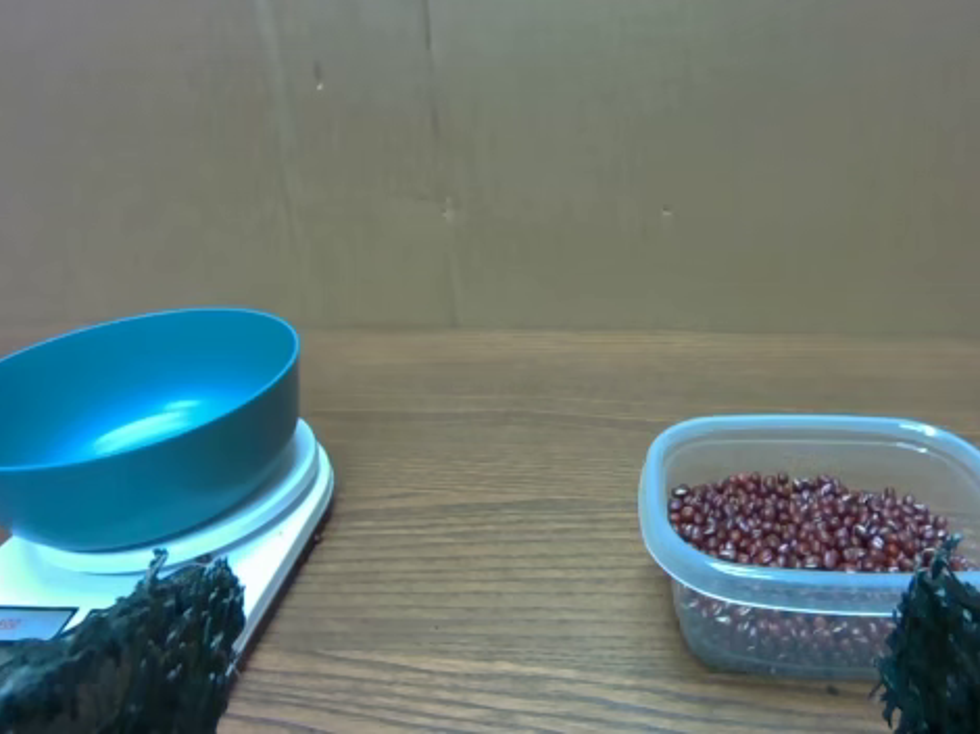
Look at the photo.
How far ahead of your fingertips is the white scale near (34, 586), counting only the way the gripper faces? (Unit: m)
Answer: Around 0.172 m.
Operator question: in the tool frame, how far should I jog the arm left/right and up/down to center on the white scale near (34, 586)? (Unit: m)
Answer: 0.259 m left, 0.162 m down.
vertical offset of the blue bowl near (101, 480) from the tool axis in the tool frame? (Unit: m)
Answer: 0.094 m down.
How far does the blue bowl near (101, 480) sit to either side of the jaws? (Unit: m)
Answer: 0.200 m left.
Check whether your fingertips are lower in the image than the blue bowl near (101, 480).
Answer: Yes.
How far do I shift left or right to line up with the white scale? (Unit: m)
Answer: 0.259 m left.
